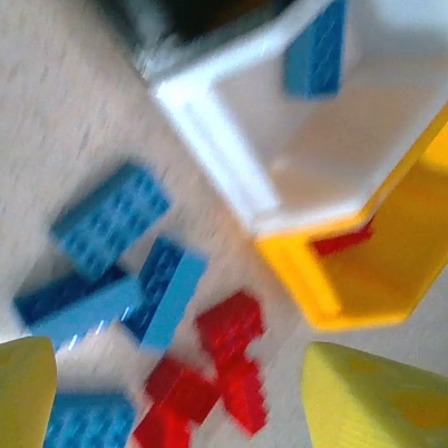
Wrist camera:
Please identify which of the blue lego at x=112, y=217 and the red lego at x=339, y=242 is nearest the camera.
The blue lego, by the look of it.
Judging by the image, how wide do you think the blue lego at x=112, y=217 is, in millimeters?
About 37 mm across.
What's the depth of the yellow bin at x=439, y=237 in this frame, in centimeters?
33.0 cm.
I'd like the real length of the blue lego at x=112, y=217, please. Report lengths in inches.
Best guess, 2.5 in.
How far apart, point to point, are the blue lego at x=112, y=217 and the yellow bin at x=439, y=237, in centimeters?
My estimate is 25.8 cm.
